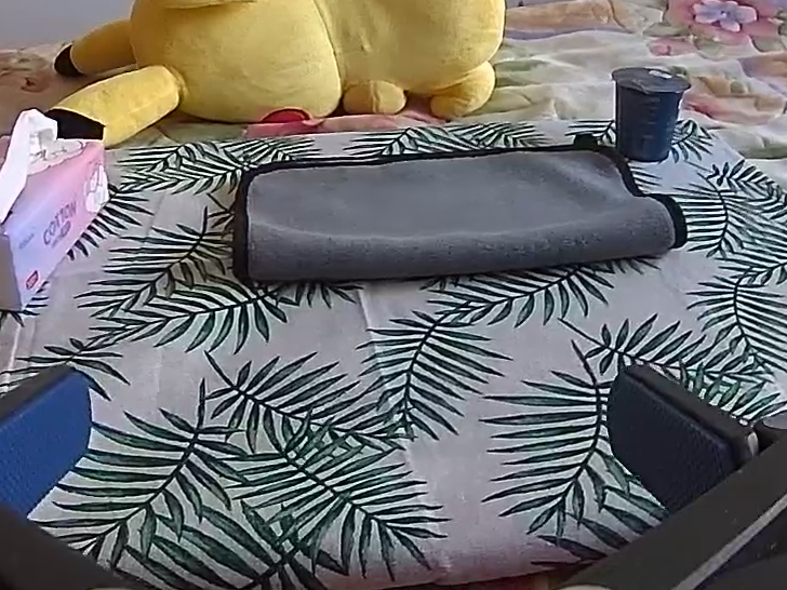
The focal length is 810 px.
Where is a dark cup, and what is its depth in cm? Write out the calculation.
Location: (648, 111)
Edges: (651, 69), (651, 162)
Size in pixels = 162 - 69 = 93 px
Actual size ≈ 7.6 cm
Distance = focal length · actual size / size in pixels = 810 · 7.6 / 93 = 66.2 cm
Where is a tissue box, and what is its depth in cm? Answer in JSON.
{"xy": [8, 223], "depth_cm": 43.0}
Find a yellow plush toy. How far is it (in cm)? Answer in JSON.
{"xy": [327, 23], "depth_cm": 76.2}
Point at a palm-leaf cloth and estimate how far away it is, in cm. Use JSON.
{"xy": [348, 412], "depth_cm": 36.6}
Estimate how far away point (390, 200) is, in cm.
55.7
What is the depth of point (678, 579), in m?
0.063
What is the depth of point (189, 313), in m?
0.433
